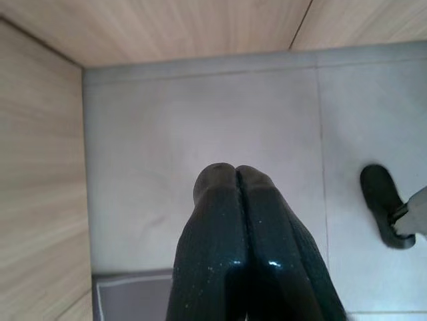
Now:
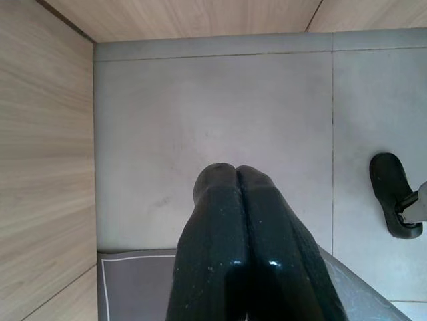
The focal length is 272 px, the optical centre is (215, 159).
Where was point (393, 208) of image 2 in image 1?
[386, 220]
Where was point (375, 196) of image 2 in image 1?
[368, 208]
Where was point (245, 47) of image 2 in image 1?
[231, 66]
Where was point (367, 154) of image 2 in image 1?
[358, 167]
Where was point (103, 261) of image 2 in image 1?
[99, 286]
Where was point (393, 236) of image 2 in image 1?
[387, 247]
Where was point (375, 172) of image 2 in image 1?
[366, 184]
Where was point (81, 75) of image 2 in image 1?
[70, 101]
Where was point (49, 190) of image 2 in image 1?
[39, 219]
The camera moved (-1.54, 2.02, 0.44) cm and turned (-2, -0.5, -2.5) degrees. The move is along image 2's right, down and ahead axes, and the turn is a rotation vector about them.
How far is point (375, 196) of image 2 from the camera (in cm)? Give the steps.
Match in image 1: (368, 208)
Lens distortion: small
Corrected for the turn = (368, 208) rotated by (2, 0.5, 2.5) degrees = (368, 205)
Disparity in y = 205 − 196 = 9 px, too small to triangulate
Depth ≈ 61.1 cm
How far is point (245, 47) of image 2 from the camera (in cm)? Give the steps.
Match in image 1: (231, 66)
Lens distortion: small
Corrected for the turn = (231, 66) rotated by (2, 0.5, 2.5) degrees = (238, 56)
Disparity in y = 56 − 47 = 9 px, too small to triangulate
Depth ≈ 61.7 cm
